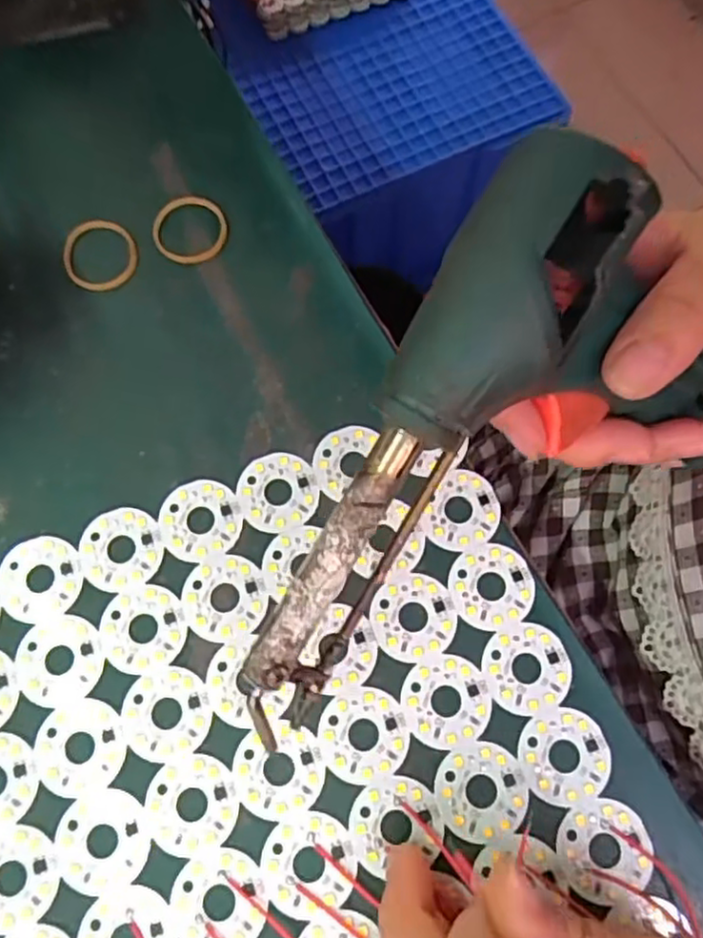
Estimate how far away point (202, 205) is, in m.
0.289
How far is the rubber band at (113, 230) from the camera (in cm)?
28.8
